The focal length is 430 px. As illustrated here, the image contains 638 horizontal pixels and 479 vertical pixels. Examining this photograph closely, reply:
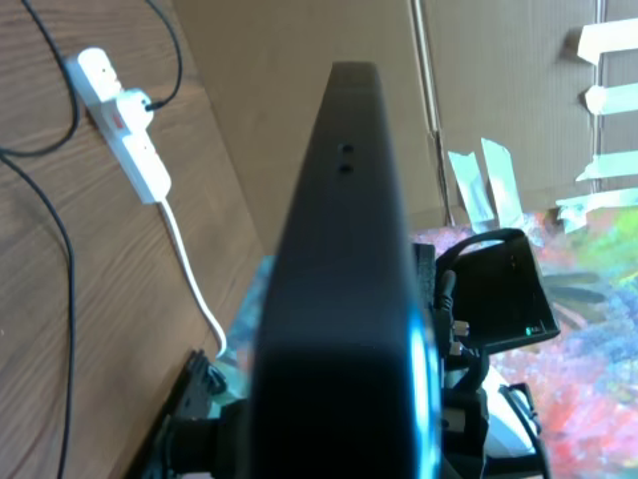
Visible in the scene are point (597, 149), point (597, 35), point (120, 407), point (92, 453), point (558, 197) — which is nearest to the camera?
point (92, 453)

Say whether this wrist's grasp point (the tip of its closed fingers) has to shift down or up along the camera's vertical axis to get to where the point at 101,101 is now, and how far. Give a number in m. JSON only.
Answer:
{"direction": "up", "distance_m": 0.204}

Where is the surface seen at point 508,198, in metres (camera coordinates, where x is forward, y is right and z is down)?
(0.917, 0.409, -0.087)

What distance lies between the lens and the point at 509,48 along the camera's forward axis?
779 millimetres

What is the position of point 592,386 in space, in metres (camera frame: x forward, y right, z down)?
(1.152, 0.751, 0.404)

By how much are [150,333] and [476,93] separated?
2.332ft

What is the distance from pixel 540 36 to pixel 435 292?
28.88 inches

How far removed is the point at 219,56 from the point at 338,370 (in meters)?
0.917

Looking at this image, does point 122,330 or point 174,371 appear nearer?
point 122,330

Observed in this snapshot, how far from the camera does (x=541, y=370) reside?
114.2 cm

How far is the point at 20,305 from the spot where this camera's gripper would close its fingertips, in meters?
0.433

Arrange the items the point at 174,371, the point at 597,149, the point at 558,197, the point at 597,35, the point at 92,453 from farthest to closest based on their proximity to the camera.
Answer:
the point at 558,197, the point at 597,149, the point at 597,35, the point at 174,371, the point at 92,453

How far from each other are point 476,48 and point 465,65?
34 mm

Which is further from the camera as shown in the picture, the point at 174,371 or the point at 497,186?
the point at 497,186

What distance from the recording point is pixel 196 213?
763mm

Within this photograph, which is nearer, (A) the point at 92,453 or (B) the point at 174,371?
(A) the point at 92,453

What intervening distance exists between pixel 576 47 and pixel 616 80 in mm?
103

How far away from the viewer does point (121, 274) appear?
1.835 ft

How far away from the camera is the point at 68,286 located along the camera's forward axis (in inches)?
18.66

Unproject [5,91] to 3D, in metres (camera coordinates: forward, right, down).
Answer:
(0.444, -0.316, -0.150)

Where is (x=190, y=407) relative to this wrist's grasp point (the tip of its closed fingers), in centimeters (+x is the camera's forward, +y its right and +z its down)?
(52.8, -18.6, 20.8)

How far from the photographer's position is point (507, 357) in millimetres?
1133

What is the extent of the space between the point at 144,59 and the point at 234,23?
0.218m

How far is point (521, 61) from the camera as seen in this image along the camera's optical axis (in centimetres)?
78.8

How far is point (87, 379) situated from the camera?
476 mm

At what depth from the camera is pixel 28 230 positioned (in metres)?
0.440

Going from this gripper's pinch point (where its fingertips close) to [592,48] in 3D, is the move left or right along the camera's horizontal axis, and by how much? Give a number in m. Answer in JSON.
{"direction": "right", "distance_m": 0.491}
